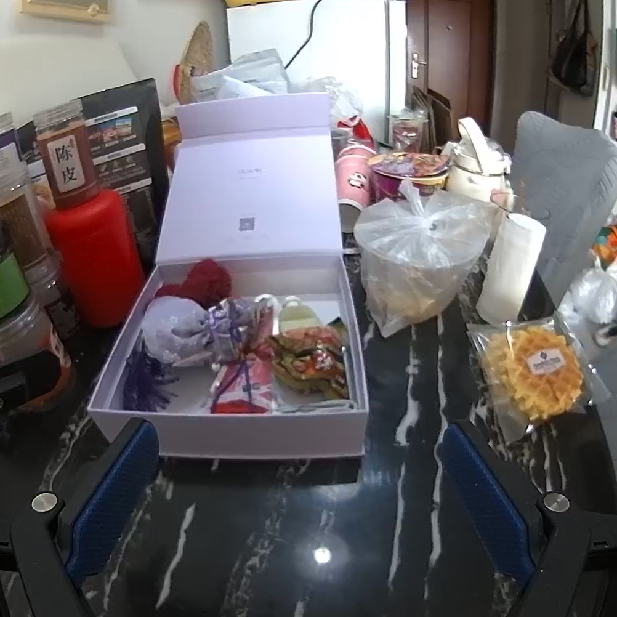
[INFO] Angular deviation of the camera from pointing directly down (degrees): 51
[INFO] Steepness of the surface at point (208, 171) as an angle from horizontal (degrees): 28
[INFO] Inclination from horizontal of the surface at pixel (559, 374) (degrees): 19
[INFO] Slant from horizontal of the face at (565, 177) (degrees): 60
